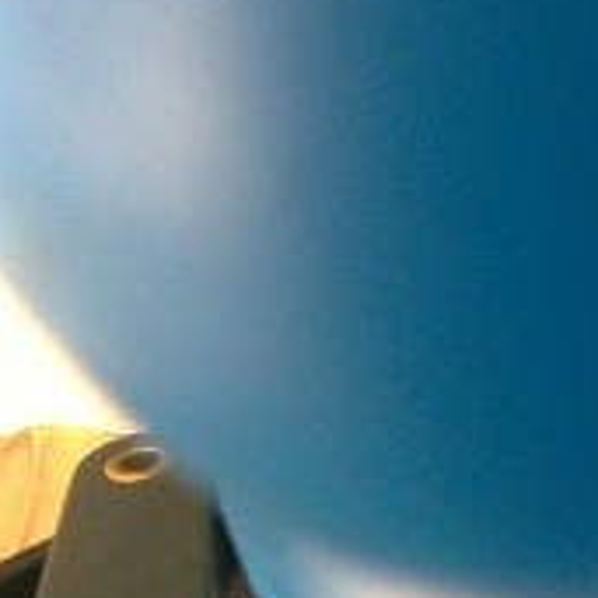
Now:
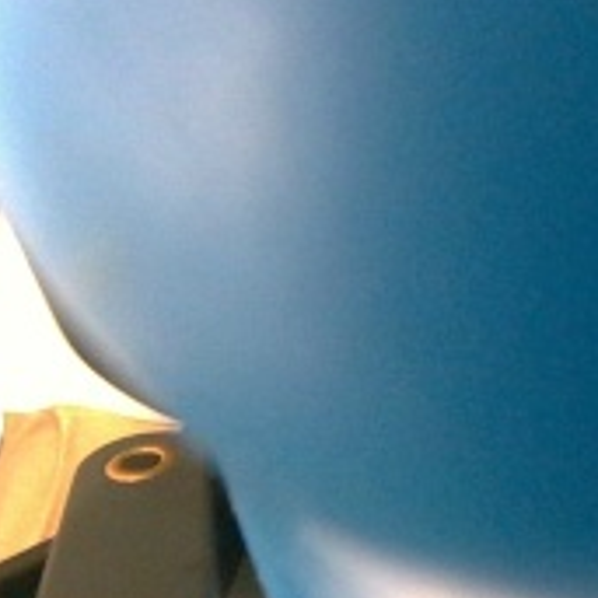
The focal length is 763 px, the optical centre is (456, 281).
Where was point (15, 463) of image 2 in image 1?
out of view
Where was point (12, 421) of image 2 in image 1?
out of view
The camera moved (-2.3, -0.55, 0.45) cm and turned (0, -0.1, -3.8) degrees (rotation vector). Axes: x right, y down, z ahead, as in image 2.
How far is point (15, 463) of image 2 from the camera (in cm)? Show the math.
Same point in image 1: out of view, so can't triangulate
Depth by eye ≈ 41.3 cm
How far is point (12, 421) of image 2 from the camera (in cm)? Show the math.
Same point in image 1: out of view, so can't triangulate
Depth by eye ≈ 43.6 cm
